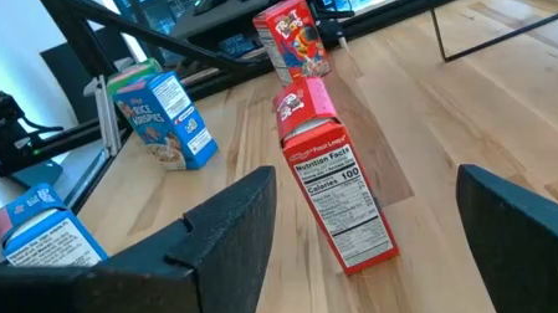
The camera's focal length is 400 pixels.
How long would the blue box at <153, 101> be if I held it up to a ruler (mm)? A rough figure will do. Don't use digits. one hundred twenty-eight millimetres
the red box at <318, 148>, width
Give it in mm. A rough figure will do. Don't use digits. thirty-nine millimetres
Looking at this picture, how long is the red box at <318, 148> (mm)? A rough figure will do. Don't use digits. one hundred thirty-nine millimetres
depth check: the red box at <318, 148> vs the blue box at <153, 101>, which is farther the blue box
